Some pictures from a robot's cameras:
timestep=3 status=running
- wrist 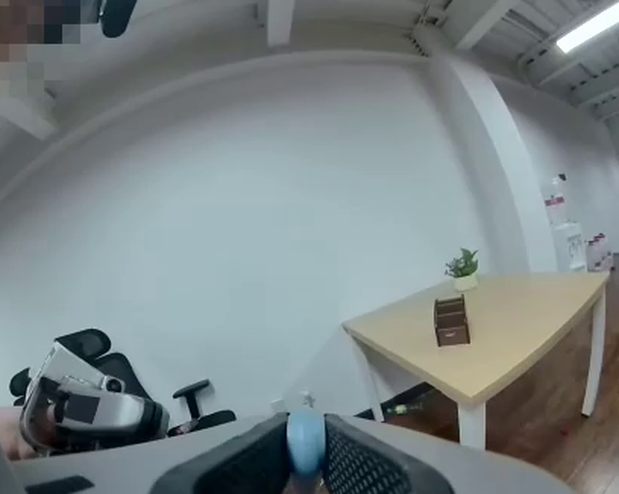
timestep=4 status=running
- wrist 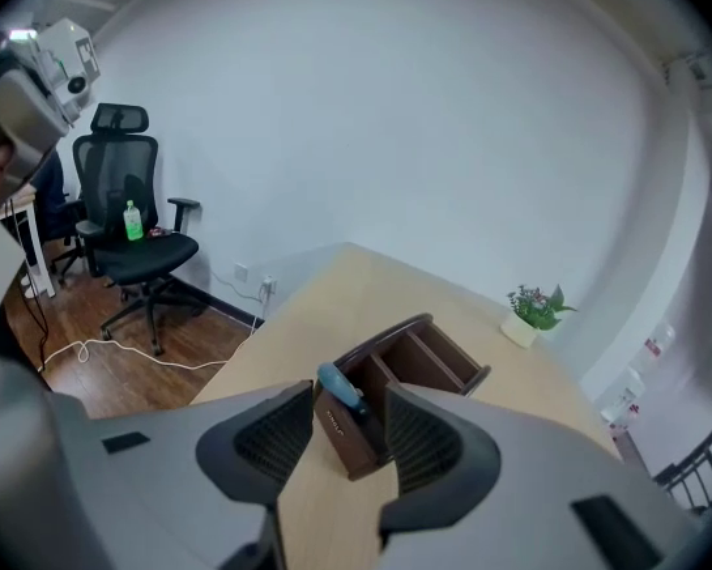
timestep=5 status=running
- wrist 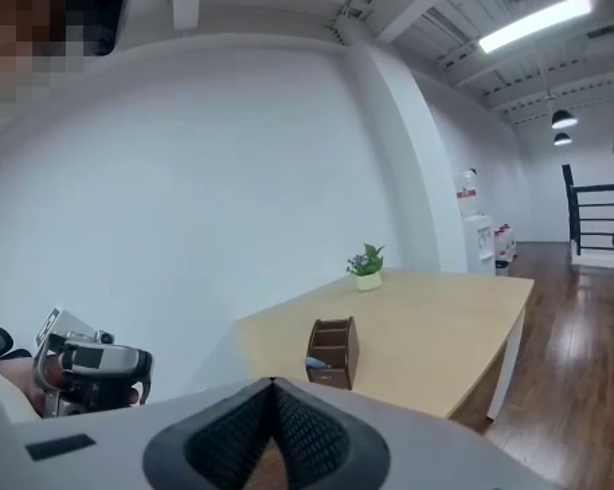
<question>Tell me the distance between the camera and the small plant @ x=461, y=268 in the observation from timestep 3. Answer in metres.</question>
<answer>Looks like 1.1 metres.</answer>
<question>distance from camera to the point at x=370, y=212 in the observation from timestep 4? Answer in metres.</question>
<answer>Looks like 0.8 metres.</answer>
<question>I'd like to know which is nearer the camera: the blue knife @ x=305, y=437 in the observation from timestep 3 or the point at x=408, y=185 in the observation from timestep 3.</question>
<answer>That would be the blue knife @ x=305, y=437 in the observation from timestep 3.</answer>
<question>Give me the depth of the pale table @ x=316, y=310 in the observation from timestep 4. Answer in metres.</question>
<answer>0.4 metres.</answer>
